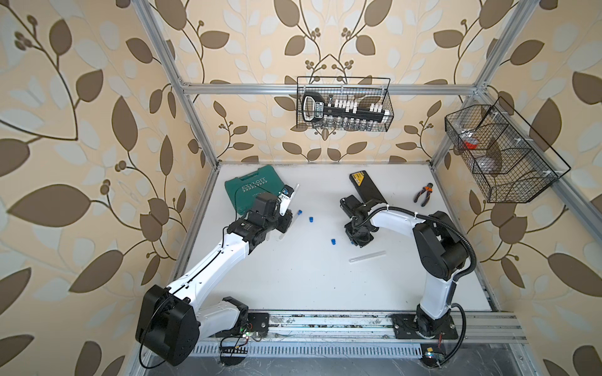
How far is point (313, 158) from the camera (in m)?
1.24
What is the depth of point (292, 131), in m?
1.11
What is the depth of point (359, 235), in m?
0.82
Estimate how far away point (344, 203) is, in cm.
80.4
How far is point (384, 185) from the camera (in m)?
1.13
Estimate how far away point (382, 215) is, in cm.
65.1
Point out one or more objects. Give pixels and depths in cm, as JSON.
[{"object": "clear test tube", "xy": [383, 252], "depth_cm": 92.5}, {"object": "black flat tool case", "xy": [365, 187], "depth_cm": 110.0}, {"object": "green plastic tool case", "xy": [243, 192], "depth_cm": 105.0}]
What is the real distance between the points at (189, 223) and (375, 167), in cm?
95.5
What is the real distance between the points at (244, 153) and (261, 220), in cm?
69.0
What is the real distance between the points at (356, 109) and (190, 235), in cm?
87.4
